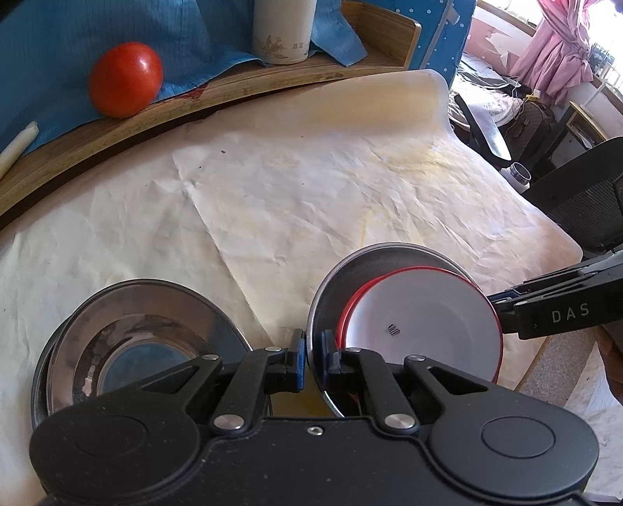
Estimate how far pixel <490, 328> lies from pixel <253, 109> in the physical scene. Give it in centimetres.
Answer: I get 30.1cm.
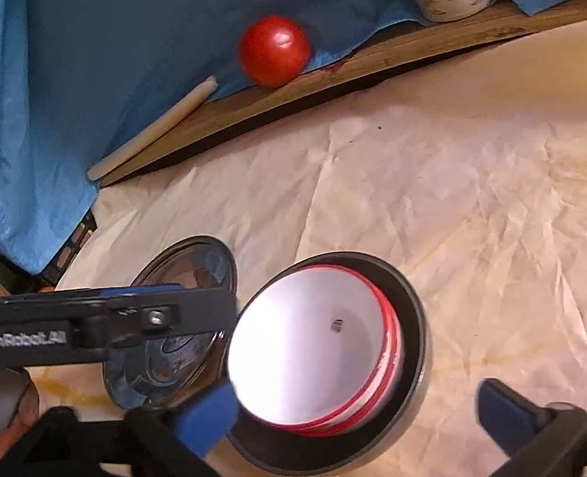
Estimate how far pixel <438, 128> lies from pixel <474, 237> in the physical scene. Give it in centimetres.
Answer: I get 13.0cm.
